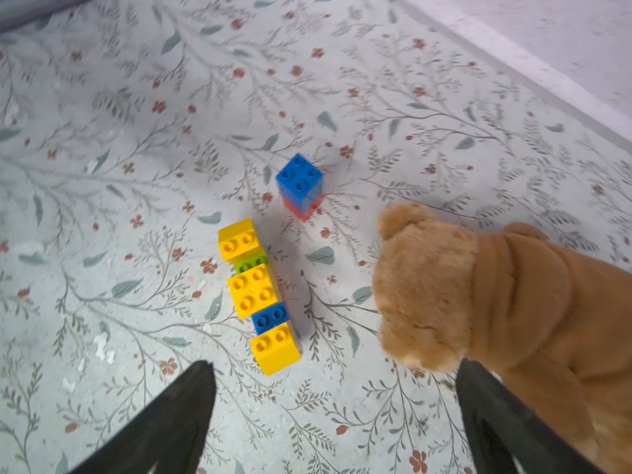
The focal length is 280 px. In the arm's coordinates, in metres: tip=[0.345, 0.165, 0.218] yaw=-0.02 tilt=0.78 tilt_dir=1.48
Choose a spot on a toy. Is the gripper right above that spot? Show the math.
Toy: pixel (522, 304)
Going straight down, the gripper lands at: (323, 336)
Offset right in the picture ≈ 0.143 m
Offset up in the picture ≈ 0.029 m
Picture right, in the arm's axes = (cos(yaw), sin(yaw)) = (cos(-0.02), sin(-0.02)) = (1.000, -0.020)
Picture up, in the arm's axes = (-sin(yaw), cos(yaw)) = (0.020, 1.000)
Move = offset right × picture right + offset up × picture up = 0.143 × (1.000, -0.020) + 0.029 × (0.020, 1.000) = (0.144, 0.026) m
Goal = tip + move = (0.345, 0.165) + (0.144, 0.026) = (0.489, 0.191) m
Distance to move = √(0.144² + 0.026²) = 0.146 m
Lined up (within 0.02 m)? 0.146 ≥ 0.02, so no
